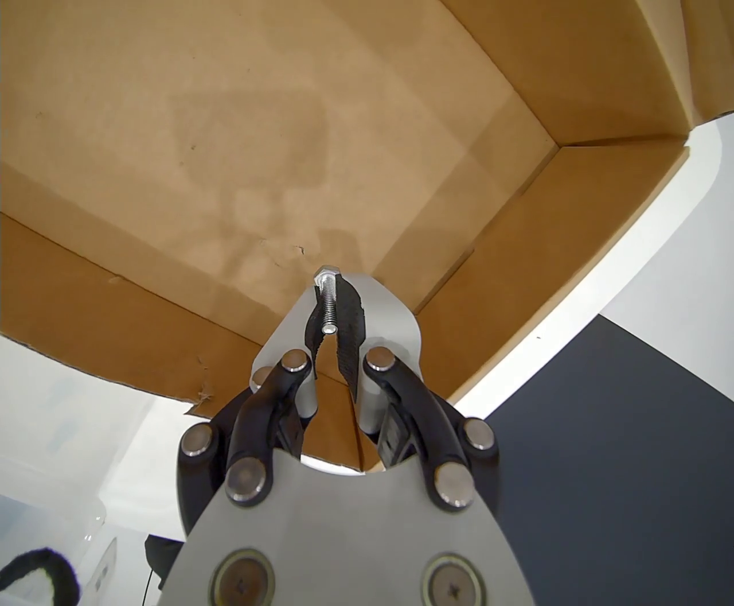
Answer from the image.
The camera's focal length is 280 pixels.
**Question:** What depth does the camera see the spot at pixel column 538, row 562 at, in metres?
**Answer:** Roughly 0.566 metres.

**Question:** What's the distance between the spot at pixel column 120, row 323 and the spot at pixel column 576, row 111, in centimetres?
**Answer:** Estimated: 23.7 centimetres.

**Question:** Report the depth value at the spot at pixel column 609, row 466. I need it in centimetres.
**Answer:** It's 55.9 centimetres away.

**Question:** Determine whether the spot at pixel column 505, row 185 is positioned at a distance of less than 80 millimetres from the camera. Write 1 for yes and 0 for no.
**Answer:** 0

